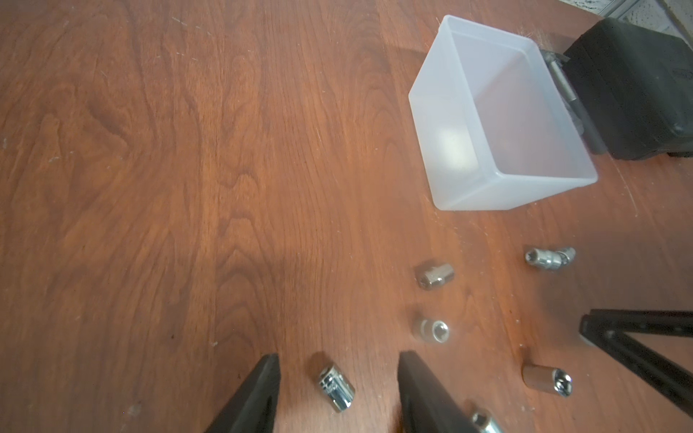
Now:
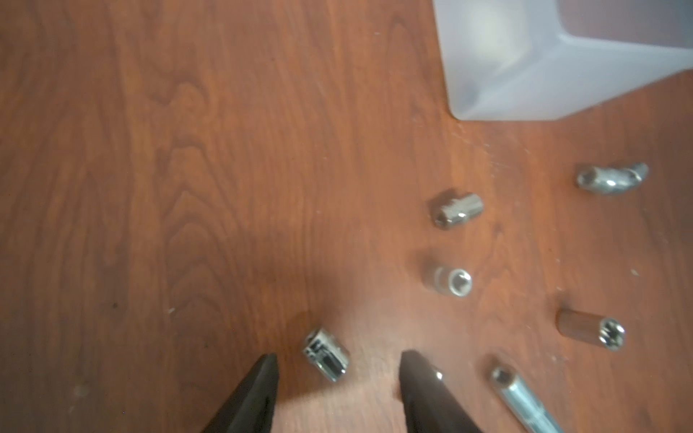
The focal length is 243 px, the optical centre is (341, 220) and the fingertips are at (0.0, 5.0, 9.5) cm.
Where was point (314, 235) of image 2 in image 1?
[328, 289]
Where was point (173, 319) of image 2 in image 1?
[215, 352]
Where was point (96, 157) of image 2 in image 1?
[177, 221]
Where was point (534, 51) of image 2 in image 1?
[481, 177]
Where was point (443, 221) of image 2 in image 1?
[426, 283]
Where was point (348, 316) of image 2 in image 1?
[352, 358]
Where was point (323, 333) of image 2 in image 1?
[335, 369]
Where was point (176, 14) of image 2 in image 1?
[244, 131]
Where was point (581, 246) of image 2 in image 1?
[534, 310]
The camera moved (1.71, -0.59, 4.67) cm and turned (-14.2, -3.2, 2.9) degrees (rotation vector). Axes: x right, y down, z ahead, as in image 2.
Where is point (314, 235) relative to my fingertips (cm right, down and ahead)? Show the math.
In image 1: (328, 289)
Lens distortion: small
Without the rotation = (328, 289) rotated by (14.2, 3.2, -2.9) degrees = (344, 227)
Parallax in x = 344 - 314 = 30 px
Pixels from centre = 344 - 341 = 3 px
Depth = (focal length * move right - pixels from centre * move ahead) / parallax = (243 * 1.71 - 3 * 4.67) / 30 = (415.53 - 14.01) / 30 = 401.52 / 30 = 13.4 cm
Right of the camera = (x - centre x) * depth / focal length = (314 - 341) * 13.4 / 243 = -1.5 cm
Down from the camera = (y - centre y) * depth / focal length = (235 - 220) * 13.4 / 243 = 0.8 cm
From the fingertips = (right, down, depth) - fingertips = (-1.5, 0.8, 13.4) - (0.0, 5.0, 9.5) = (-1.5, -4.2, 3.9) cm
If I closed now, would that point be between the fingertips? no
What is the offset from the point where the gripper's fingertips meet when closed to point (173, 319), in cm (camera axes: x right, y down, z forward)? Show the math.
In image 1: (215, 352)
Lens distortion: small
Without the rotation = (215, 352) rotated by (14.2, 3.2, -2.9) degrees = (247, 285)
Parallax in x = 247 - 173 = 74 px
Pixels from centre = 247 - 341 = -94 px
Depth = (focal length * move right - pixels from centre * move ahead) / parallax = (243 * 1.71 - (-94) * 4.67) / 74 = (415.53 - (-438.98)) / 74 = 854.51 / 74 = 11.5 cm
Right of the camera ≈ -7.9 cm
Down from the camera ≈ 4.4 cm
From the fingertips = (right, down, depth) - fingertips = (-7.9, 4.4, 11.5) - (0.0, 5.0, 9.5) = (-7.9, -0.6, 2.0) cm
If I closed now, would that point be between the fingertips? no
